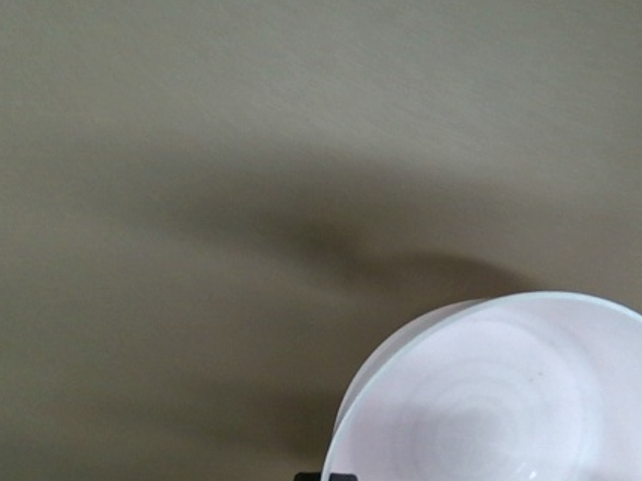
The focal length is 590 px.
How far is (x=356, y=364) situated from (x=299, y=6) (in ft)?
0.462

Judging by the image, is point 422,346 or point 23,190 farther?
point 23,190

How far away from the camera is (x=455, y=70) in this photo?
0.220 m

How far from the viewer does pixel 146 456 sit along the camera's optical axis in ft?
0.841

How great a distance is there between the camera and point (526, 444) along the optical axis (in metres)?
0.201

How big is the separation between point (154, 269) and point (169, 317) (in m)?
0.021

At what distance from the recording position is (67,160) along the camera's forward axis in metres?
0.238

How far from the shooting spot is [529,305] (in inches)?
7.27

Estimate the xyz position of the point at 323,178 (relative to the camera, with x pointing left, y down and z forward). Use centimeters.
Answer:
(-0.1, -2.4, 23.1)

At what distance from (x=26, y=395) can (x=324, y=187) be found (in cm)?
15.8

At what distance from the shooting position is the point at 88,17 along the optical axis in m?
0.228

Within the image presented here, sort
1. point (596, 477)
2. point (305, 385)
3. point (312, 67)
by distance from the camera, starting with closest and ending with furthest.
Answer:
1. point (596, 477)
2. point (312, 67)
3. point (305, 385)

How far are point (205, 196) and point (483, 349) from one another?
0.397 feet

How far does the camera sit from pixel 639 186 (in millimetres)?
221

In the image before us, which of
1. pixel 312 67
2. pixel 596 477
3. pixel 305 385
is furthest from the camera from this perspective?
pixel 305 385

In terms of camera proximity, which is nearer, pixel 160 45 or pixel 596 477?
pixel 596 477

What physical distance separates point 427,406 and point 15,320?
174 millimetres

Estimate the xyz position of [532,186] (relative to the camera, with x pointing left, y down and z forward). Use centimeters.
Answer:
(-8.2, -2.1, 22.4)

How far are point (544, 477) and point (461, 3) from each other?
0.174 metres

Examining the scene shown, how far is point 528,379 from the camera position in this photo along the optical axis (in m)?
0.199

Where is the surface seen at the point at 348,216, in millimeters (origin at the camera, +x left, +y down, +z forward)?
(-11, -9, 233)

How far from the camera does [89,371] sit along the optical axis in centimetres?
25.2

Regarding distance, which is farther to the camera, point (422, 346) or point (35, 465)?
point (35, 465)
